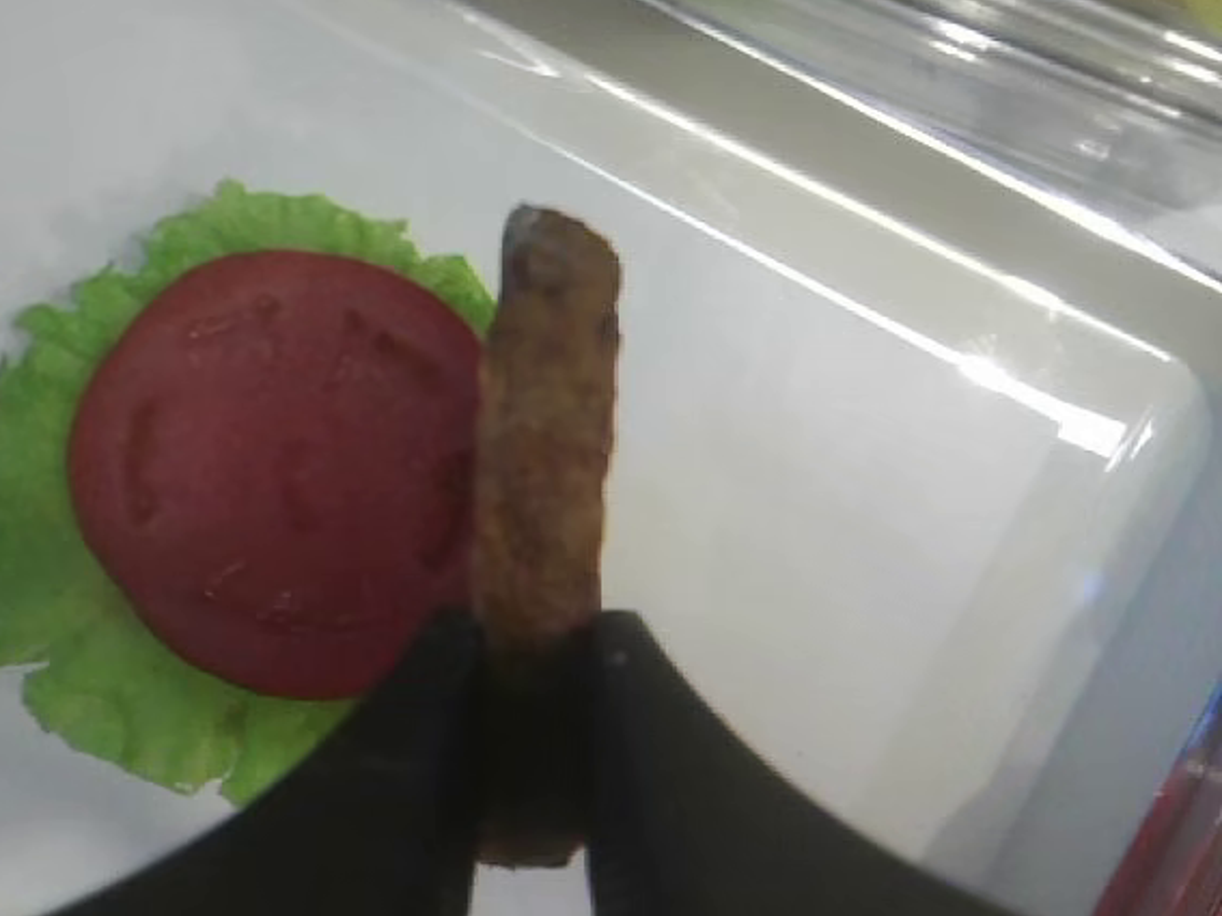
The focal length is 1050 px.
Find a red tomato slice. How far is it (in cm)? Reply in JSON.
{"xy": [270, 451], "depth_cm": 20.0}
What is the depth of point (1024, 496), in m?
0.234
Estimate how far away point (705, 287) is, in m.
0.228
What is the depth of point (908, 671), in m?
0.236
